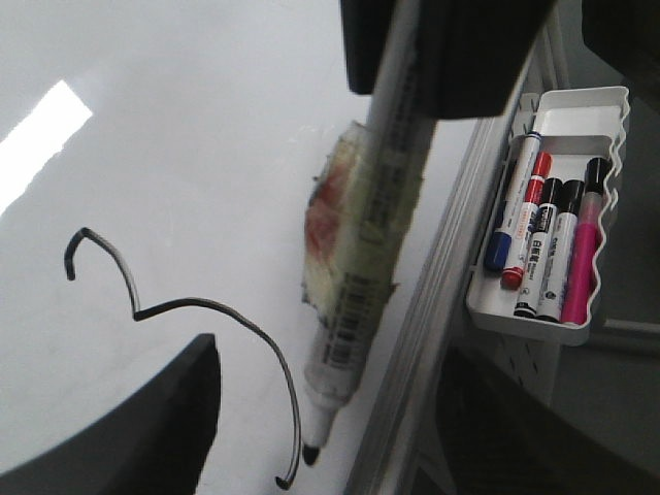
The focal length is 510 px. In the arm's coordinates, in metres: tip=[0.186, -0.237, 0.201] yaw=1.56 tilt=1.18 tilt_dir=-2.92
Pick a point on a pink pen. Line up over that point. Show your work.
Pink pen: pixel (585, 244)
Spot straight below the gripper: (328, 371)
Error right in the image ~ 0.090 m
Error up in the image ~ 0.205 m
Image right, in the arm's axes = (cos(yaw), sin(yaw)) = (cos(1.56), sin(1.56)) = (0.011, 1.000)
Image up, in the arm's axes = (-sin(yaw), cos(yaw)) = (-1.000, 0.011)
Move = error right * image right + error up * image up = 0.090 * (0.011, 1.000) + 0.205 * (-1.000, 0.011) = (-0.204, 0.092) m
Goal = tip + move = (0.186, -0.237) + (-0.204, 0.092) = (-0.018, -0.145) m
Distance to move = sqrt((-0.204)**2 + 0.092**2) = 0.224 m
Already lined up (within 0.02 m)? 0.224 >= 0.02, so no
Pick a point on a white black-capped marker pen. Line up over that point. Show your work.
White black-capped marker pen: pixel (553, 288)
Spot straight below the gripper: (328, 371)
Error right in the image ~ 0.058 m
Error up in the image ~ 0.173 m
Image right, in the arm's axes = (cos(yaw), sin(yaw)) = (cos(1.56), sin(1.56)) = (0.011, 1.000)
Image up, in the arm's axes = (-sin(yaw), cos(yaw)) = (-1.000, 0.011)
Move = error right * image right + error up * image up = 0.058 * (0.011, 1.000) + 0.173 * (-1.000, 0.011) = (-0.172, 0.060) m
Goal = tip + move = (0.186, -0.237) + (-0.172, 0.060) = (0.014, -0.177) m
Distance to move = sqrt((-0.172)**2 + 0.060**2) = 0.182 m
Already lined up (within 0.02 m)? 0.182 >= 0.02, so no
